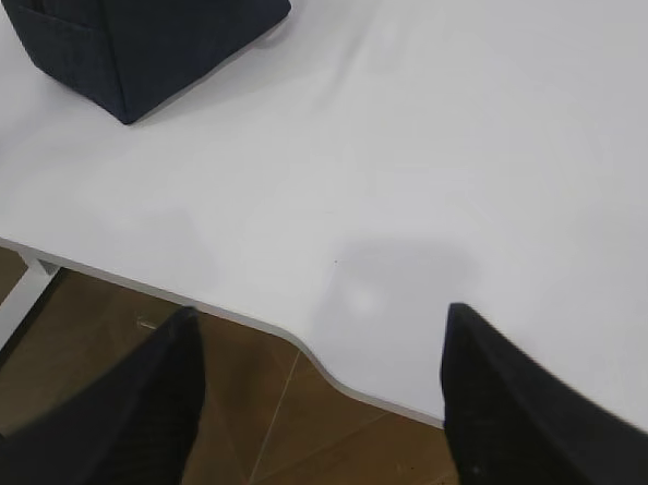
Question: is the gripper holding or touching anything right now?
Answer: No, nothing

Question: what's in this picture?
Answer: A wrist-camera view of a mostly bare white tabletop with a dark, fabric-looking object at the top left and two dark gripper fingers at the bottom.

Question: the depth at the surface at (346, 266)? Reply in plain English.
Answer: It's about 399 mm away.

Question: Depth estimate for the point at (139, 43), please. Reply in plain English.
Answer: Estimated at 425 mm.

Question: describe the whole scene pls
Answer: A white table with a curved front edge fills most of the view, with a brown floor visible below it. A black, boxy, fabric-looking object sits at the upper left, partly cut off by the frame. Two blurry dark gripper fingers reach in from the bottom.

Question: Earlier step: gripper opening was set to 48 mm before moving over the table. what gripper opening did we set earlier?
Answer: The gripper opening was set to 48 mm.

Question: Please determine how far apart the surface at (631, 15) and the point at (139, 43) are. Reply in plain English.
Answer: Just about 525 mm.

